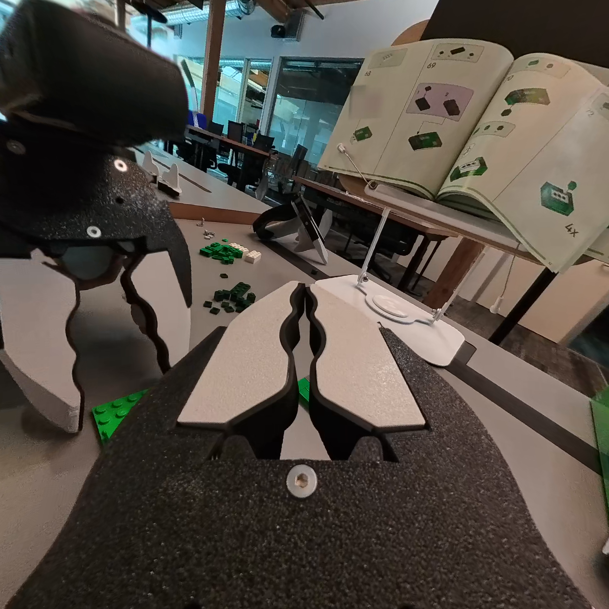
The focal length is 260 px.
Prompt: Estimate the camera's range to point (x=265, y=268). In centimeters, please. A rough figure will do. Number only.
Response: 42

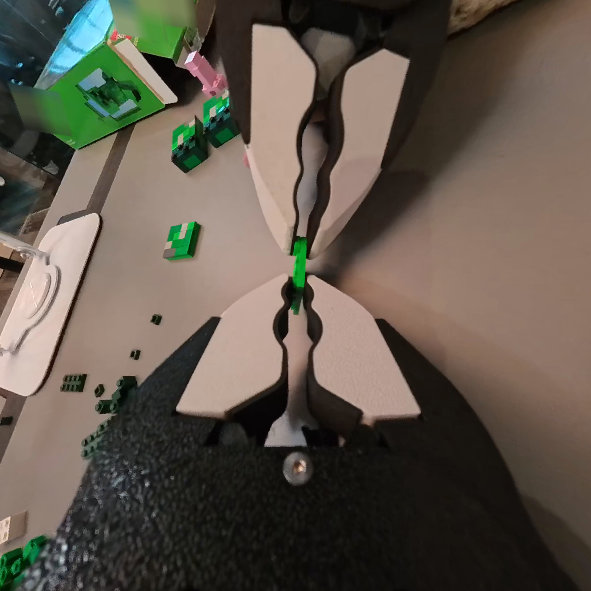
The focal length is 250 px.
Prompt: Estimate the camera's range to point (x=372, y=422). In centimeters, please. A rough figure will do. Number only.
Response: 6

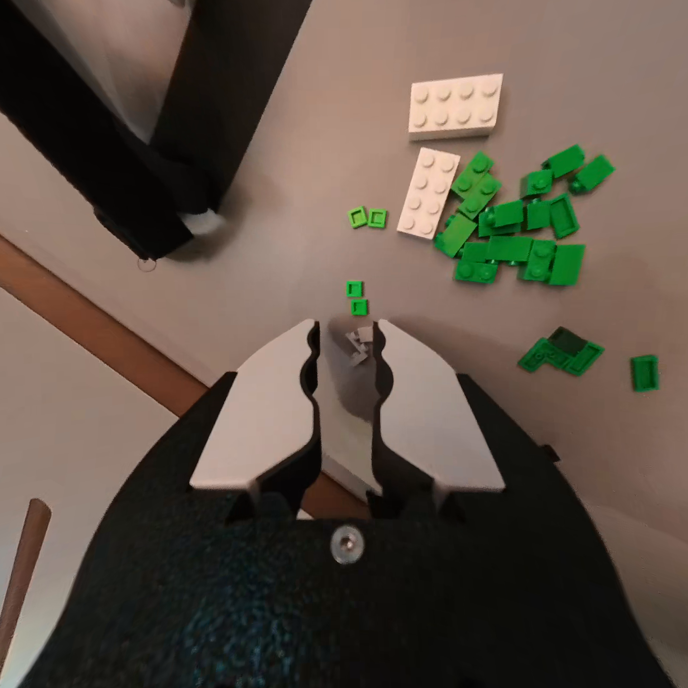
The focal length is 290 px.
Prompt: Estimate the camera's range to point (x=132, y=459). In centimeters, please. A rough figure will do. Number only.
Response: 18

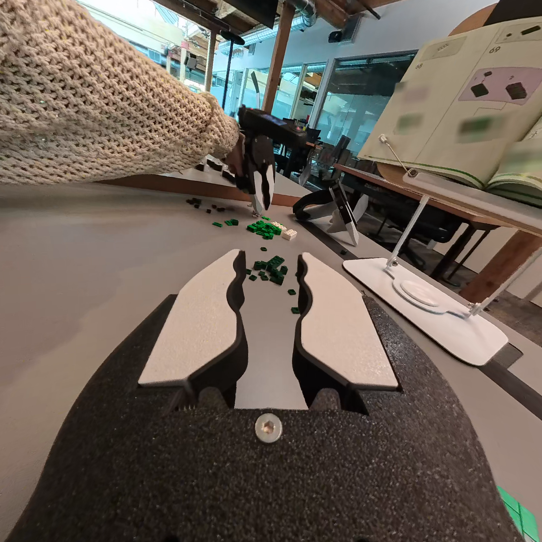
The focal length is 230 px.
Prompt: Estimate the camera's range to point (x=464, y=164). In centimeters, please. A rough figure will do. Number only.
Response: 28

